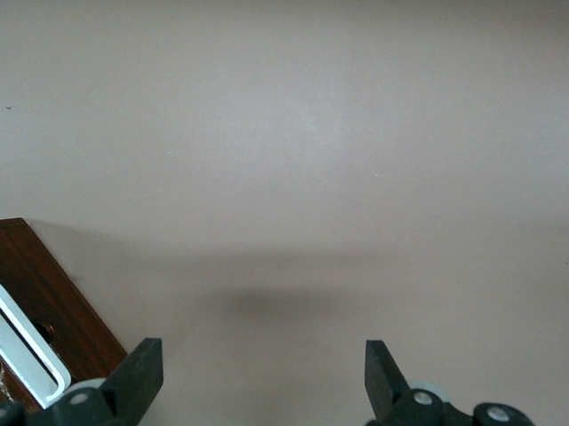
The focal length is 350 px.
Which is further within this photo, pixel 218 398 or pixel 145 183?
pixel 218 398

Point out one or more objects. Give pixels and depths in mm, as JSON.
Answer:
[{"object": "white bar handle", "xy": [31, 356], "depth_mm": 419}]

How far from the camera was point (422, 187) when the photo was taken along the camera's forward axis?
1.819 feet

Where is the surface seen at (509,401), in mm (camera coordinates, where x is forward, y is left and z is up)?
(613, -398, -329)

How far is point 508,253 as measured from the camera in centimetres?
57.2

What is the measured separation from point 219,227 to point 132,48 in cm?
30.4

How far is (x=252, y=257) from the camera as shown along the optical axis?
0.572 m

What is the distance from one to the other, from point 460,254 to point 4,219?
2.386 ft

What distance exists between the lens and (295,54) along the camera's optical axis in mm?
523

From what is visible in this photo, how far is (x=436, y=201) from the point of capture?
0.558 m

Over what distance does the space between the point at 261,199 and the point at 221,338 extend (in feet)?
0.827

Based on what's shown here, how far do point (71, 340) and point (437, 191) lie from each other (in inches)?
23.71

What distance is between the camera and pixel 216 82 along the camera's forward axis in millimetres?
529

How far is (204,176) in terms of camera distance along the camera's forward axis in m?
0.550

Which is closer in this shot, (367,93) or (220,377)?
(367,93)

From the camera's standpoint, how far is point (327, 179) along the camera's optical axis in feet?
1.811

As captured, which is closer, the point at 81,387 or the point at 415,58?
the point at 81,387

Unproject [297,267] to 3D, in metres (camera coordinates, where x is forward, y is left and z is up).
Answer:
(0.575, -0.017, -0.083)
